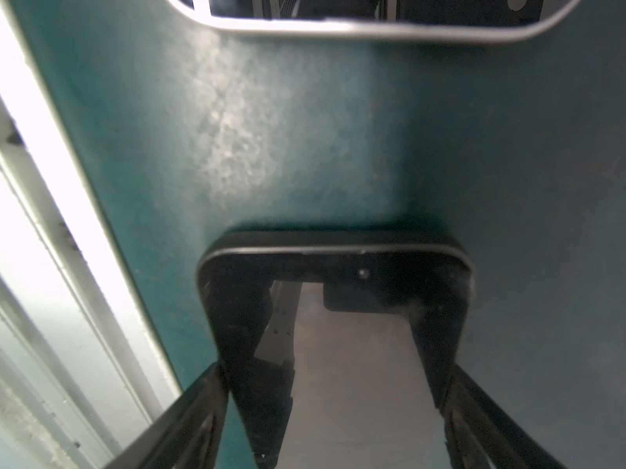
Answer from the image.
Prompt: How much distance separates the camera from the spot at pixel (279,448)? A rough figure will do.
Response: 11 centimetres

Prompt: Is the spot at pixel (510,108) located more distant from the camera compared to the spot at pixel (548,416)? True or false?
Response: False

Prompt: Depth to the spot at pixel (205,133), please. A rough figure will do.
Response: 6 centimetres

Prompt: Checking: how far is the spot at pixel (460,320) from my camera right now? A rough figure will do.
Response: 7 centimetres

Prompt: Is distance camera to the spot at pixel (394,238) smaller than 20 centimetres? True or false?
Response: True

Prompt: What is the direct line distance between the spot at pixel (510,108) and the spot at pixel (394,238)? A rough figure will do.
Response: 4 centimetres

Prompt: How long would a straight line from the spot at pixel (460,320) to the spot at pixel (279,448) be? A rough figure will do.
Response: 9 centimetres

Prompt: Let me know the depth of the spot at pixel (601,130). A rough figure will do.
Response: 5 centimetres

